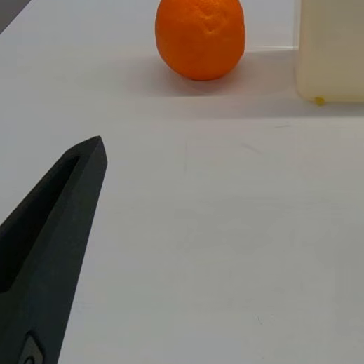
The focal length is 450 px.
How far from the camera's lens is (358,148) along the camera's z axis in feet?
0.984

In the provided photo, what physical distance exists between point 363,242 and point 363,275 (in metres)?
0.023

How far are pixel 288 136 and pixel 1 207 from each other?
193mm

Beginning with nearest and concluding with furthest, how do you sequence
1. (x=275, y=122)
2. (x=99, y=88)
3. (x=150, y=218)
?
(x=150, y=218) < (x=275, y=122) < (x=99, y=88)

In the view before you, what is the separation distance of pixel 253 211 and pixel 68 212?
0.609 ft

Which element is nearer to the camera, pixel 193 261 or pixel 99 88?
pixel 193 261

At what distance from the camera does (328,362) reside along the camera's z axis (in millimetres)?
196

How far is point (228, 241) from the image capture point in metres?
0.254

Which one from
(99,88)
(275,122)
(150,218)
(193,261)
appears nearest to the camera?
(193,261)

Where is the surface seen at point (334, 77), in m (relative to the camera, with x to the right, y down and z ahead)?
(0.115, -0.079, 0.328)

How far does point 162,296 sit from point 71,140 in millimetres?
155

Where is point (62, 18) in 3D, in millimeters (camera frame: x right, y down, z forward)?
(-128, -179, 511)

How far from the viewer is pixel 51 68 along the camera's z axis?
0.426m

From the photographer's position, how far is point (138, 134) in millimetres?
339

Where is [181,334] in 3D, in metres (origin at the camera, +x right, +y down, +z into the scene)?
(0.001, 0.072, 0.217)

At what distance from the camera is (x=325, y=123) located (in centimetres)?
32.4

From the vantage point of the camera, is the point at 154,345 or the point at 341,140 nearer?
the point at 154,345

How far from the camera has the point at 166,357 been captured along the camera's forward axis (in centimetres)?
21.0

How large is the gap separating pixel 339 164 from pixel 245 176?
0.064 meters

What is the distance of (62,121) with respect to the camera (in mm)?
360

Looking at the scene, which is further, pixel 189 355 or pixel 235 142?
pixel 235 142

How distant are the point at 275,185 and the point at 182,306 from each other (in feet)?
0.328

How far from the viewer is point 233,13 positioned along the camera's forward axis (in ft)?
1.133
